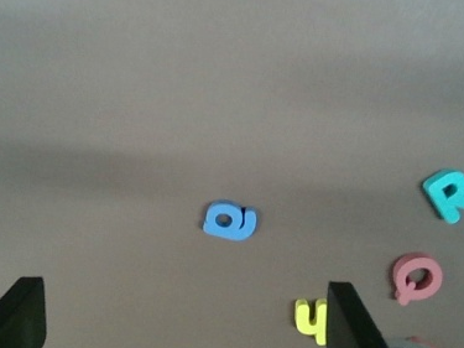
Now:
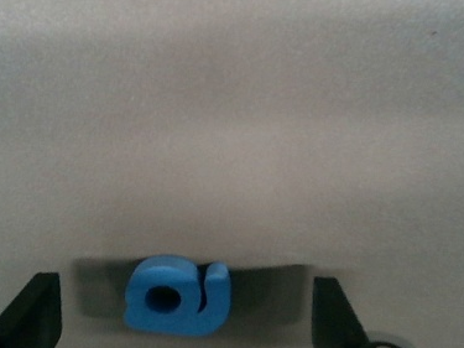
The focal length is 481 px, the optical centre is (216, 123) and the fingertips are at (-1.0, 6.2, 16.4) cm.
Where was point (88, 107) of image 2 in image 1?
[206, 130]
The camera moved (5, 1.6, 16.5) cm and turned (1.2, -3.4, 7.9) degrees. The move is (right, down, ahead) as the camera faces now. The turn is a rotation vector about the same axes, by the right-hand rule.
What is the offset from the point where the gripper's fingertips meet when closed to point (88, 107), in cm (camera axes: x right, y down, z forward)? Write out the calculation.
Same point in image 1: (206, 130)
Lens distortion: small
With the camera's turn undone = (206, 130) rotated by (-1.2, 3.4, -7.9) degrees = (236, 139)
Disparity in x = 236 - 88 = 148 px
Pixels from centre = 236 - 216 = 20 px
Depth = (focal length · move right - pixels from centre · move ahead) / disparity = (481 · 5 - 20 · 16.5) / 148 = (2405 - 330) / 148 = 2075 / 148 = 14.0 cm
Right of the camera = (x - centre x) · depth / focal length = (88 - 216) · 14.0 / 481 = -3.7 cm
Down from the camera = (y - centre y) · depth / focal length = (107 - 123) · 14.0 / 481 = -0.5 cm
From the fingertips = (right, down, depth) - fingertips = (-3.7, -0.5, 14.0) - (-1.0, 6.2, 16.4) = (-2.7, -6.7, -2.4) cm
Would the fingertips close on that exact spot? no
